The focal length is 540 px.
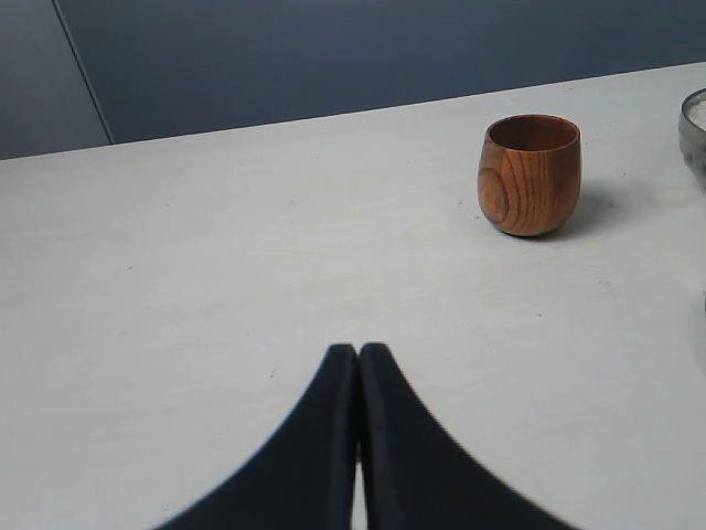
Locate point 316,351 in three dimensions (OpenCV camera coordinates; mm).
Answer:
(-24, 76, 370)

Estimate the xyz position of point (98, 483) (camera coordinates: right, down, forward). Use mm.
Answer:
(-140, 135, 305)

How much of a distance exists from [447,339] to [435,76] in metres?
0.685

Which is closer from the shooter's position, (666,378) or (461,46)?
(666,378)

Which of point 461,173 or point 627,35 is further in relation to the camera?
point 627,35

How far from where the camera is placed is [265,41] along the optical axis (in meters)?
0.893

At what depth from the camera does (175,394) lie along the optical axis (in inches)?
13.86

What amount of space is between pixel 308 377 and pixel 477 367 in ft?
0.355

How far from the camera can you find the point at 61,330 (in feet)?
1.364

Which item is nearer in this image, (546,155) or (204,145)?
(546,155)

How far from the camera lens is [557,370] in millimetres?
339

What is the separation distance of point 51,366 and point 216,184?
0.848ft

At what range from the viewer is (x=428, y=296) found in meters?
0.406

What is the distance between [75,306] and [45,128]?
571 mm

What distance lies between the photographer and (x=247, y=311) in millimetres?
412

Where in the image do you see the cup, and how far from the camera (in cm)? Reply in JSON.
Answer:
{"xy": [530, 176], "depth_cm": 41.3}

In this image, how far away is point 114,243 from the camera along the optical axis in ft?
1.675

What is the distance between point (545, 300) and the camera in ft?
1.280
